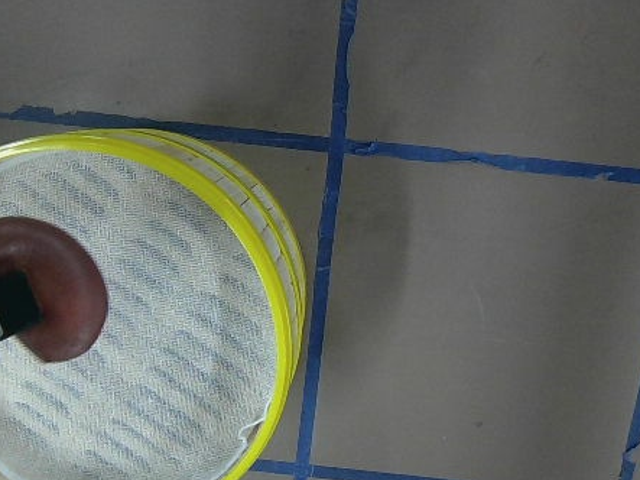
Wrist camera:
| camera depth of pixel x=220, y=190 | 0.34 m |
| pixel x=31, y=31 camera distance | 0.44 m |
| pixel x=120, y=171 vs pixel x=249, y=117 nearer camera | pixel x=120, y=171 |
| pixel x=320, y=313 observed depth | 0.46 m |
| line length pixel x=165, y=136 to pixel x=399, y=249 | 0.17 m |
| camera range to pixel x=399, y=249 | 0.45 m |
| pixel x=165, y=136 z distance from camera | 0.41 m |
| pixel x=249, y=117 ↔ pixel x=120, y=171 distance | 0.11 m |
